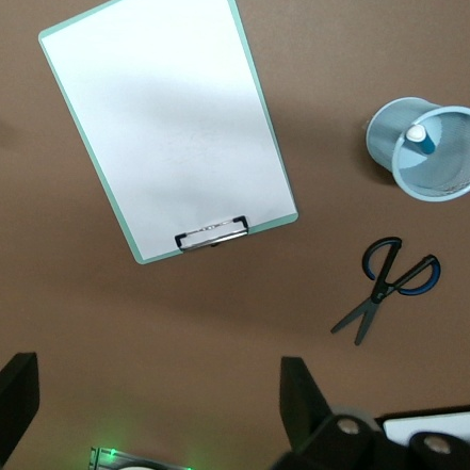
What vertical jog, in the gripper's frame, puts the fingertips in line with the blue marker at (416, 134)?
107mm up.
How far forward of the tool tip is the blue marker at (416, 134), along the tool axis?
About 202mm.
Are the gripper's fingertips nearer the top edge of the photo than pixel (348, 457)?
Yes.
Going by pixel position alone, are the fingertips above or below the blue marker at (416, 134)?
Below.
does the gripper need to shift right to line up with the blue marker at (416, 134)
Yes.
